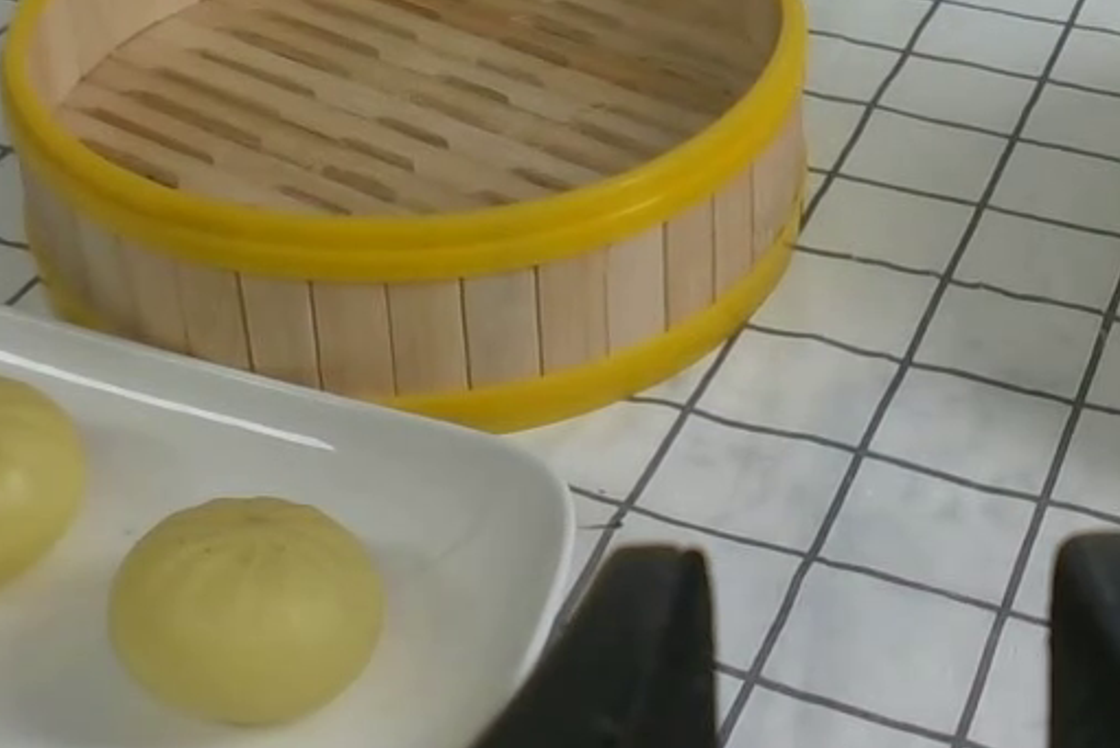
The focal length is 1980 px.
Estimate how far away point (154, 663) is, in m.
0.406
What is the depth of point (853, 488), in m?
0.496
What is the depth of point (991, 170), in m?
0.619
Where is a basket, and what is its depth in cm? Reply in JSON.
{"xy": [400, 77], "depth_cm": 60.7}
